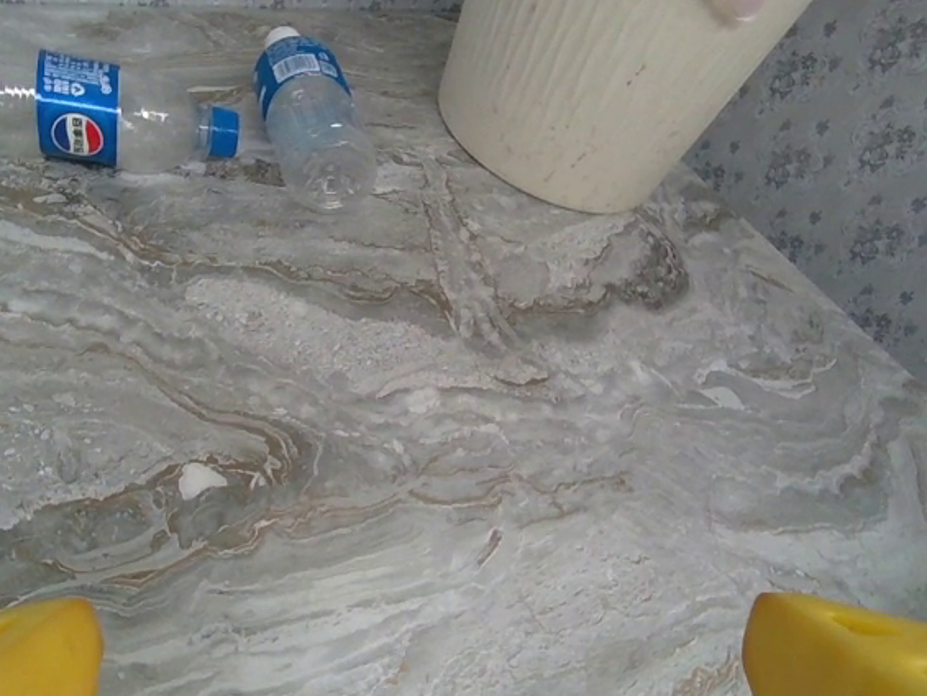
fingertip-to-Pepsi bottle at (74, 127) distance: 0.380 m
